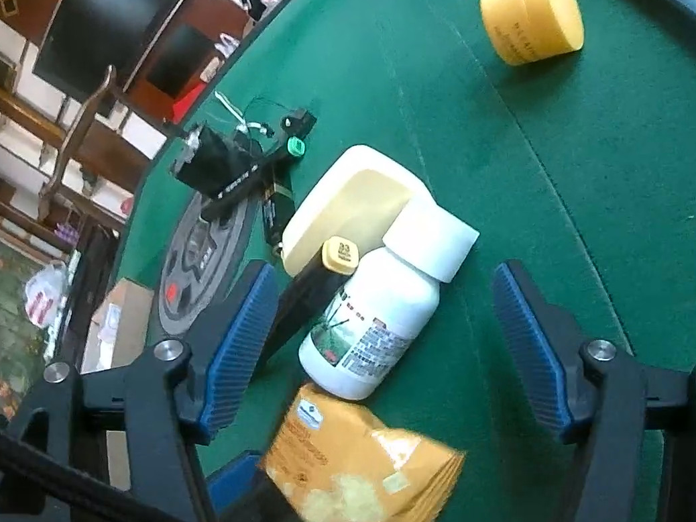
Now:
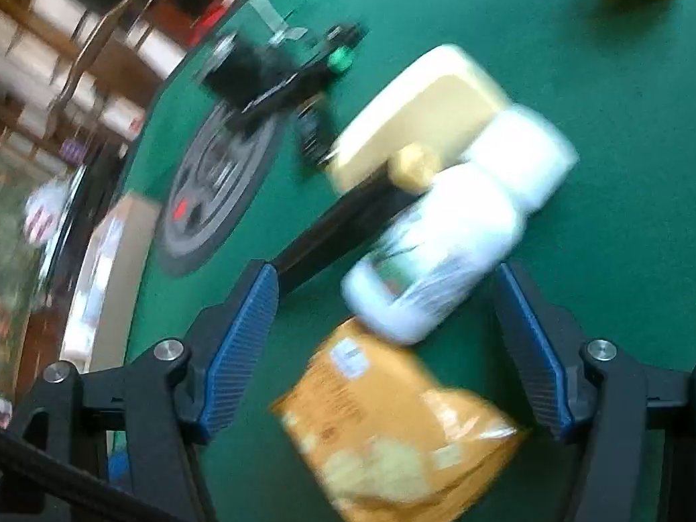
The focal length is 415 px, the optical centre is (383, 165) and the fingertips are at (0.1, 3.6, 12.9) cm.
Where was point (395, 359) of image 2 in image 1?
[343, 411]
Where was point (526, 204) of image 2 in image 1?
[433, 278]
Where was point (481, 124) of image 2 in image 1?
[398, 208]
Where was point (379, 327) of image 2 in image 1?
[328, 387]
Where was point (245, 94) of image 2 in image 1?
[217, 184]
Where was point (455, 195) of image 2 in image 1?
[373, 278]
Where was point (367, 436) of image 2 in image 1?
[331, 475]
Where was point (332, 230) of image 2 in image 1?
[289, 307]
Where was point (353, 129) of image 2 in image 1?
[295, 221]
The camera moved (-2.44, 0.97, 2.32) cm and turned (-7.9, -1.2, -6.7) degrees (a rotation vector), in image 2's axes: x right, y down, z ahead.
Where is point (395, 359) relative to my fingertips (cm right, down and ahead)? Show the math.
Same point in image 1: (343, 411)
Lens distortion: too large to triangulate
Depth ≈ 11.0 cm
Right of the camera ≈ 0.3 cm
Down from the camera ≈ 5.6 cm
Offset = (right, down, depth) - fingertips = (0.3, 5.6, 11.0) - (0.1, 3.6, 12.9) = (0.2, 2.0, -1.9) cm
Between the fingers? maybe
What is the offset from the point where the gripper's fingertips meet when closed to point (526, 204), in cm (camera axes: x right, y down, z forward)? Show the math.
Same point in image 1: (433, 278)
Lens distortion: small
With the camera's turn undone = (433, 278) rotated by (7.9, 1.2, 6.7) degrees = (430, 224)
Parallax in x = 430 - 526 = -96 px
Pixels from centre = 430 - 383 = 47 px
Depth = (focal length × move right - pixels from centre × move ahead) / parallax = (415 × (-2.44) - 47 × 2.32) / (-96) = (-1012.6 - 109.04) / (-96) = -1121.64 / (-96) = 11.7 cm
Right of the camera ≈ 4.2 cm
Down from the camera ≈ 1.2 cm
Offset = (right, down, depth) - fingertips = (4.2, 1.2, 11.7) - (0.1, 3.6, 12.9) = (4.1, -2.4, -1.2) cm
Between the fingers? no
